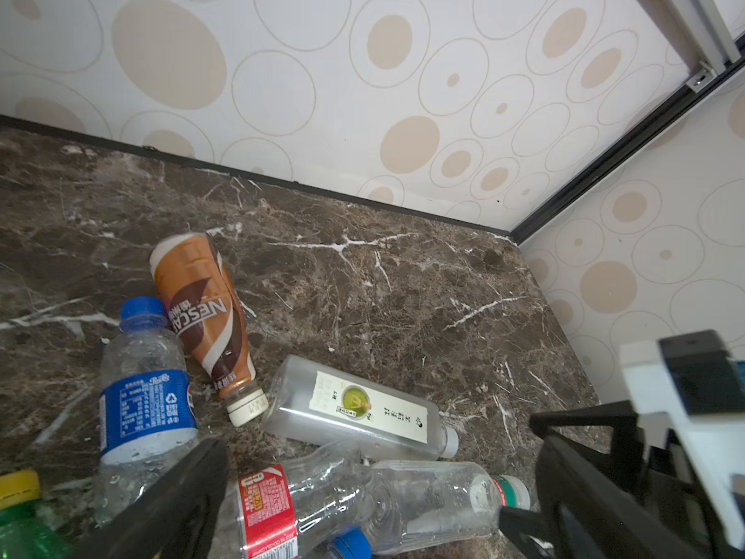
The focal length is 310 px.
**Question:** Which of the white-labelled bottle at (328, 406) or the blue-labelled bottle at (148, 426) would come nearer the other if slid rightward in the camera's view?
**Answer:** the blue-labelled bottle

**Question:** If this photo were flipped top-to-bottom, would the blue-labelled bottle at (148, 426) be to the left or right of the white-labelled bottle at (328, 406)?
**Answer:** left

